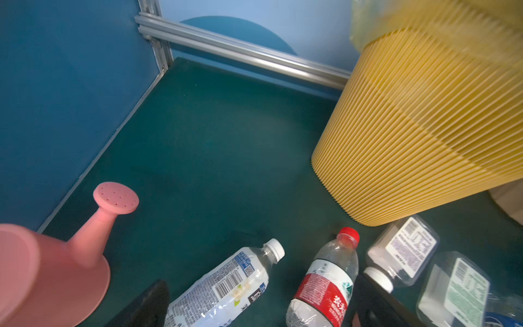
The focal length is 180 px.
Q1. Suppose you list the objects from nearest to farthest relative to the camera. Is the bottle at (218, 296) listed later than the barcoded white label at (413, 242)?
A1. no

Q2. Which way should the wrist shift in the image, left or right, to go from hovering above the bottle at (218, 296) to hovering above the barcoded white label at (413, 242)?
A2. right

Q3. Scrolling through this picture from its upper end, which of the barcoded white label at (413, 242) or the bottle at (218, 296) do you come across first?
A3. the barcoded white label

Q4. From the viewpoint of someone looking back toward the camera, is the red-and-white label at (325, 287) left of the bottle at (218, 296)?
A4. yes

Q5. If a box is put right beside the red-and-white label at (325, 287) on its left-hand side in the picture, is it horizontally closer to the barcode label at (233, 279) than the red-and-white label at (325, 287) is?
A5. yes

Q6. If a laser dot intended for the barcode label at (233, 279) fell on the barcoded white label at (413, 242), would the dot be off to the right or left of where it should be?
A6. right

